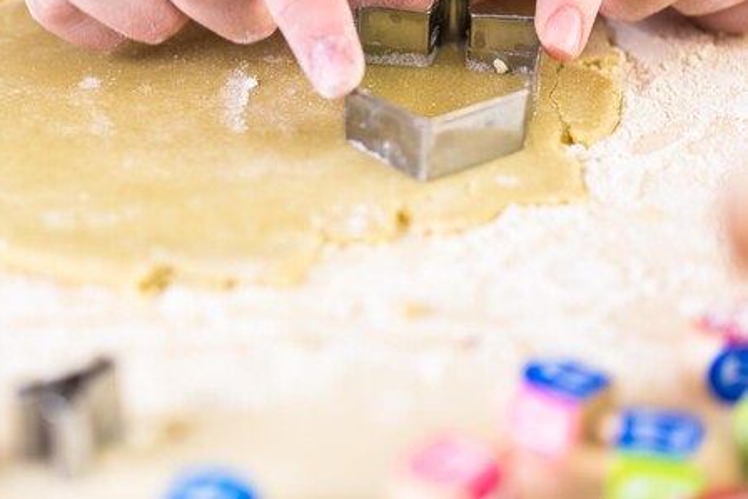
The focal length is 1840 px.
Edge to edge, the metal cookie cutter located at <458, 124> spans 0.043 metres.
The estimated depth of the metal cookie cutter located at <458, 124> from the camera is 0.400 metres.
